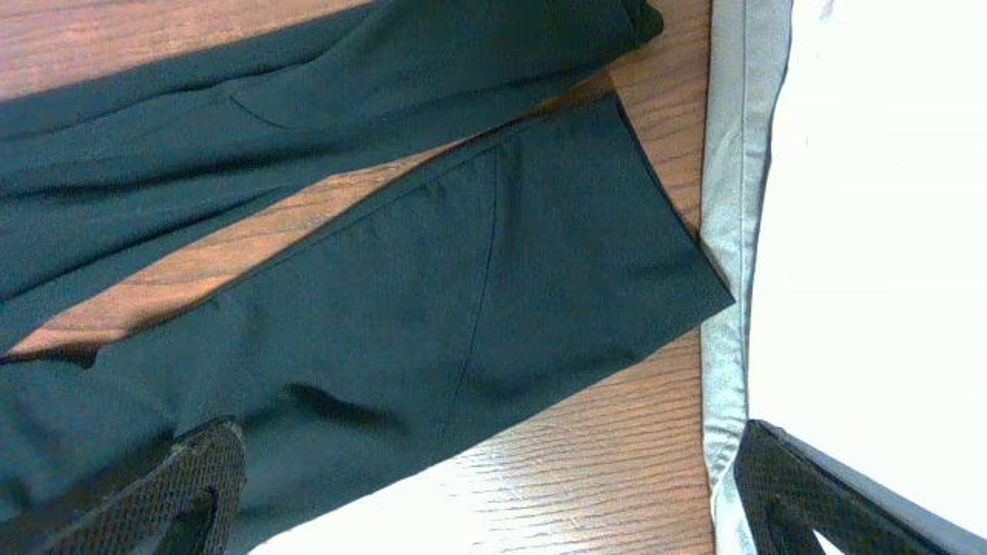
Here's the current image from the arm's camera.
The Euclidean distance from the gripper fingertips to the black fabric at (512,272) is 0.161m.
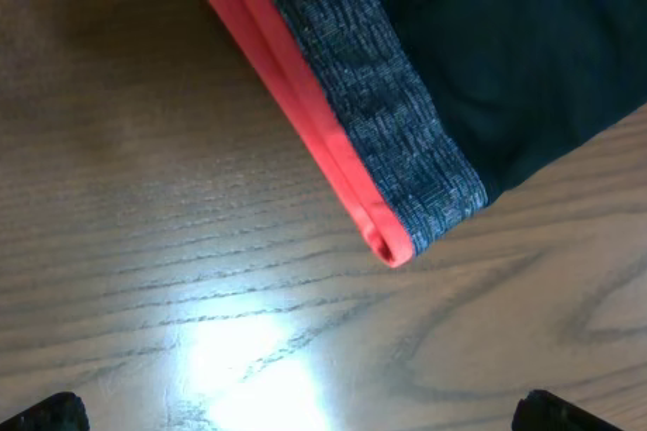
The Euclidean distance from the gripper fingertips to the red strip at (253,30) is 0.129m.
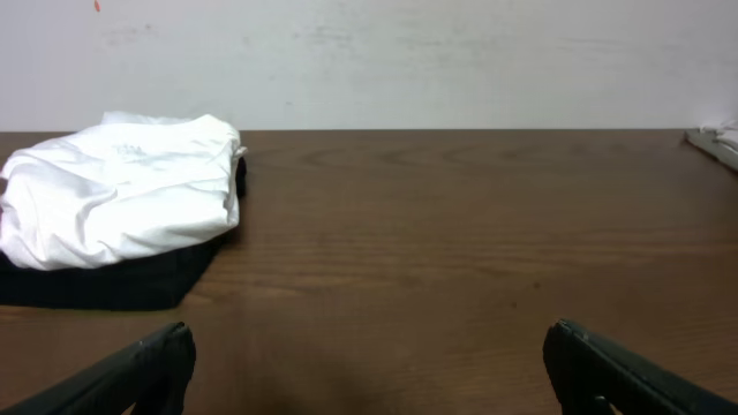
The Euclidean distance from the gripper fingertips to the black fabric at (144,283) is 0.270m.
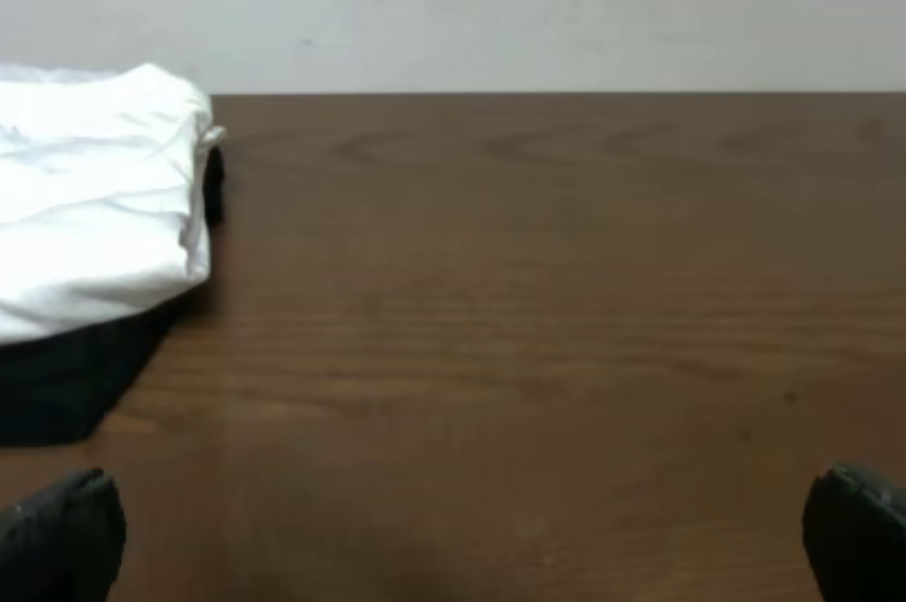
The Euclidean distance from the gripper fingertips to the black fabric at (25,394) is 0.269m.
